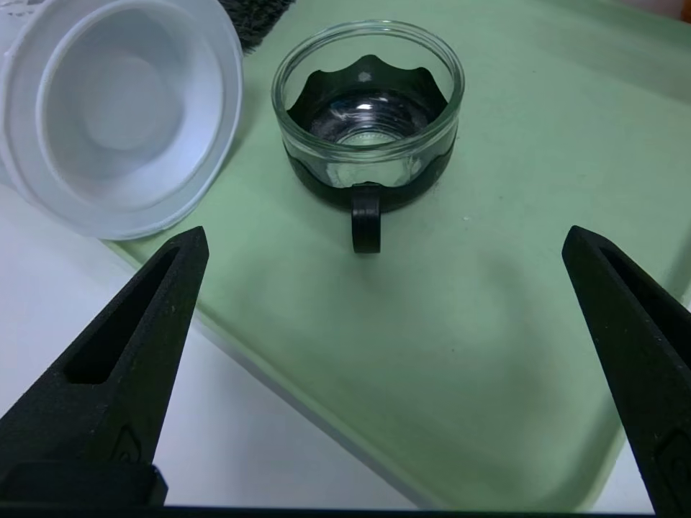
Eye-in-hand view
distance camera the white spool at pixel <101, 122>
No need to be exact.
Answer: 18 cm
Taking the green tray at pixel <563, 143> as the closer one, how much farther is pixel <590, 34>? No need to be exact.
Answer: 3 cm
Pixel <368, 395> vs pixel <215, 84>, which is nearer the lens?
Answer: Pixel <368, 395>
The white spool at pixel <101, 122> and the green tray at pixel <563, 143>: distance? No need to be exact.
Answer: 21 cm
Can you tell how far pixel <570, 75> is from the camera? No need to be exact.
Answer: 25 cm
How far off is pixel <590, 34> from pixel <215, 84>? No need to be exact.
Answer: 21 cm
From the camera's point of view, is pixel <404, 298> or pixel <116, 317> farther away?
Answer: Pixel <404, 298>
